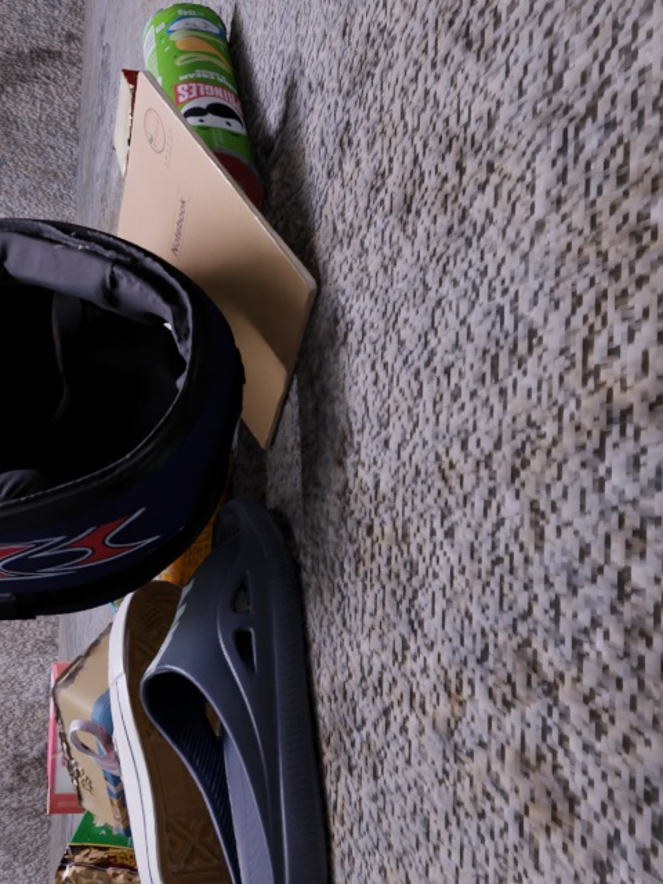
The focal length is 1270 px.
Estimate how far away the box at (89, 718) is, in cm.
99.9
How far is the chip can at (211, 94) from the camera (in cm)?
93.2
